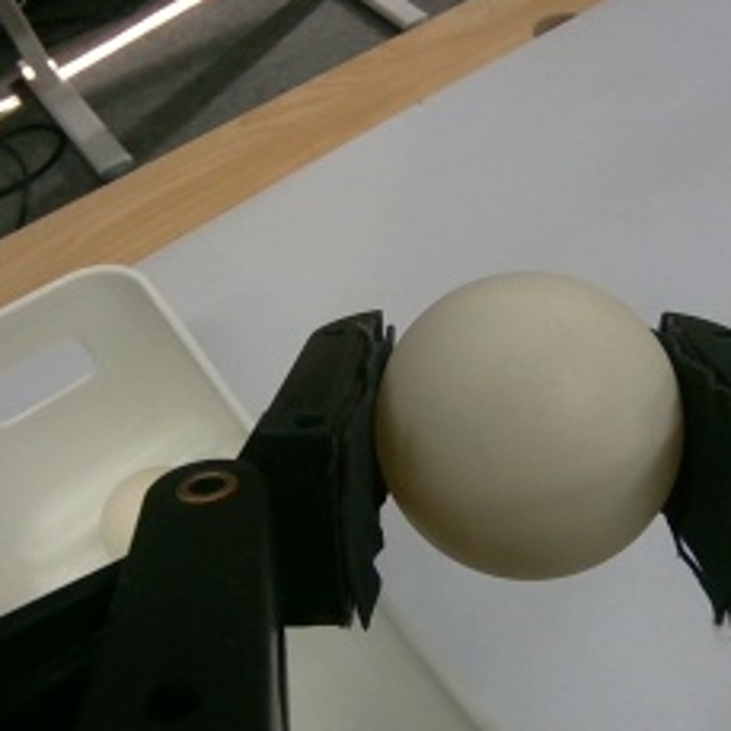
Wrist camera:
Before I do anything, I need to know how wide the ball @ (528, 400) is. Use meters. A rough figure will do. Tell me briefly.
My estimate is 0.04 m.
